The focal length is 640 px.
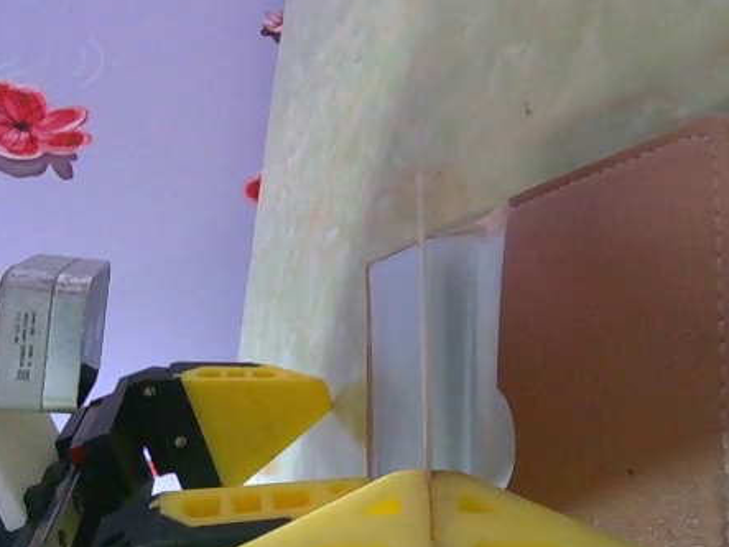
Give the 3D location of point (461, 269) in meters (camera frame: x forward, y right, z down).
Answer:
(0.160, 0.025, -0.001)

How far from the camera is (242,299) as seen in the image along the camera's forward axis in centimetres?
70.2

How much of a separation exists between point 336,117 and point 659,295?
0.28 metres

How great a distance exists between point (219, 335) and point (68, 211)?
19.2cm

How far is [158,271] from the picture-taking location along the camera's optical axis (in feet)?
2.21

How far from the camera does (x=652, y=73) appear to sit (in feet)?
0.37

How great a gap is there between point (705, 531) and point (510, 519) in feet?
0.10

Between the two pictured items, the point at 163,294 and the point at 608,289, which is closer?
the point at 608,289

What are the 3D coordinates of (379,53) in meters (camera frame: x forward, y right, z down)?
(0.285, 0.007, -0.099)

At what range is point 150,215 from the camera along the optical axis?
668 mm

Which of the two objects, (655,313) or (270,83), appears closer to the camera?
(655,313)

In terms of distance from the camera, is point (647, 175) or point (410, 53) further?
point (410, 53)

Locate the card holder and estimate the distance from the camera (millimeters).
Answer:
[629, 351], 103 millimeters

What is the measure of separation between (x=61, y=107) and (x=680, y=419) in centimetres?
66.5

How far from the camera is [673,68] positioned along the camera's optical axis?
10.8 centimetres

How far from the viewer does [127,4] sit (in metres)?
0.64

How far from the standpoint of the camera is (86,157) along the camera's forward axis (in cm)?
64.6

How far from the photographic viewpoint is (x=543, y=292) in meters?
0.13
